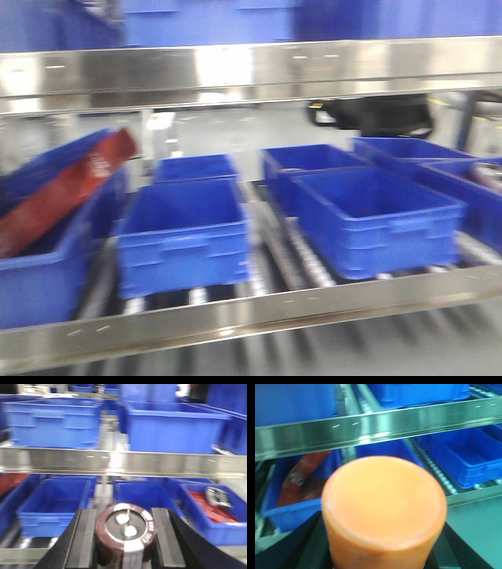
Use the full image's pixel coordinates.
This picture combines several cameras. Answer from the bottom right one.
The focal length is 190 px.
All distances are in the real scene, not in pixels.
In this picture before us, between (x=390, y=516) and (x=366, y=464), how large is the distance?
2.9 centimetres

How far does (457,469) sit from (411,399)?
524 mm

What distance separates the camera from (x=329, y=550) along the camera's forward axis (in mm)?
84

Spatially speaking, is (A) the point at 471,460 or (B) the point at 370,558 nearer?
(B) the point at 370,558

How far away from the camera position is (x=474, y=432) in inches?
47.80

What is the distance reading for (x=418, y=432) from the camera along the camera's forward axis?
25.18 inches

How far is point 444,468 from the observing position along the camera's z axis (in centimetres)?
113.0

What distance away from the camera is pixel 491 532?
1291mm

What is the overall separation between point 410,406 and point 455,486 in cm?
58.4

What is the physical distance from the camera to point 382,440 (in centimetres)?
61.5

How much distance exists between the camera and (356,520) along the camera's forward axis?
70 mm

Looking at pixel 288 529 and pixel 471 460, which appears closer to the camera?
pixel 288 529

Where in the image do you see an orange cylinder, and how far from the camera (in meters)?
[384, 511], 0.073 meters

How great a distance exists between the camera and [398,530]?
68 mm

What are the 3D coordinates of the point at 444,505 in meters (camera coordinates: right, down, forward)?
(0.028, 0.015, 0.075)

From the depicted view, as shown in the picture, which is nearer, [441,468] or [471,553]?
[471,553]

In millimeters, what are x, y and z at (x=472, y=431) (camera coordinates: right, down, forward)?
(632, -228, 1211)

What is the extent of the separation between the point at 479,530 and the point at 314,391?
53.26 inches
